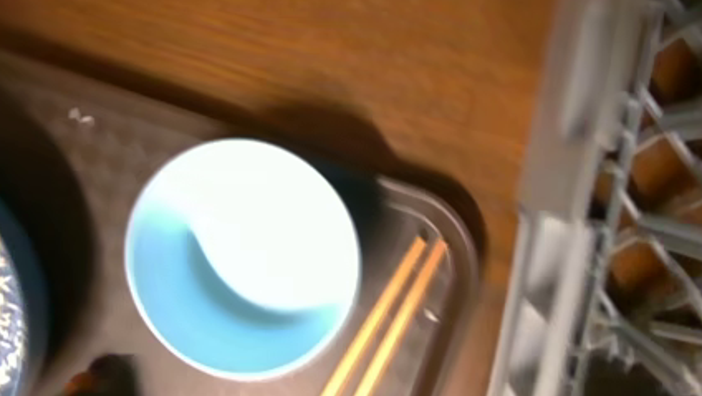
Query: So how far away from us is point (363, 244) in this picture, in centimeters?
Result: 30.8 cm
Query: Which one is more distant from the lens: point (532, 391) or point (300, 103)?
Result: Point (300, 103)
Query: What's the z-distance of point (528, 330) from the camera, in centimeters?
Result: 22.9 cm
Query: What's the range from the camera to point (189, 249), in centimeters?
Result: 30.2 cm
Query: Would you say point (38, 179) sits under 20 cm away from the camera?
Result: No
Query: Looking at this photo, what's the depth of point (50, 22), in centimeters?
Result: 32.8 cm
